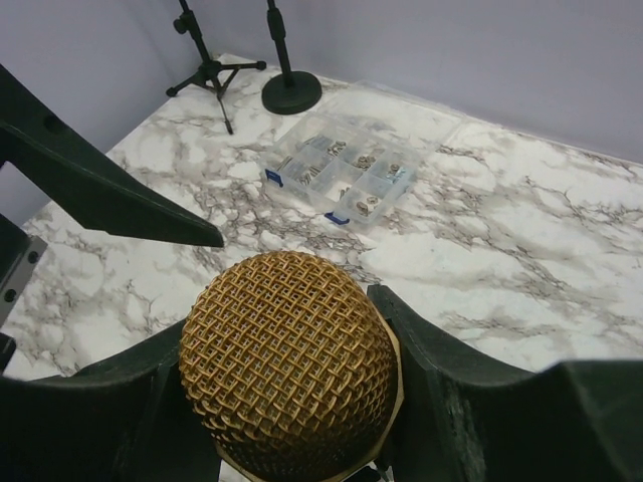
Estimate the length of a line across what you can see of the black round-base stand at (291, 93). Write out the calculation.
Real size ≈ 10.5 cm
Endpoints: (263, 99), (321, 87)
Size in pixels = √((321 − 263)² + (99 − 87)²) = 59 px
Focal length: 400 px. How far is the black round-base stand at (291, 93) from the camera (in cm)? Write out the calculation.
Distance from the camera = focal length × real size / size in pixels = 400 × 10.5 / 59 = 71.2 cm
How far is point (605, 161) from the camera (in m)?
0.541
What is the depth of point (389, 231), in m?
0.523
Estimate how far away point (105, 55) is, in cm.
67.3
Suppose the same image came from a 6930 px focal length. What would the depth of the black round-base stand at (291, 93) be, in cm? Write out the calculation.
Distance from the camera = focal length × real size / size in pixels = 6930 × 10.5 / 59 = 1233.3 cm
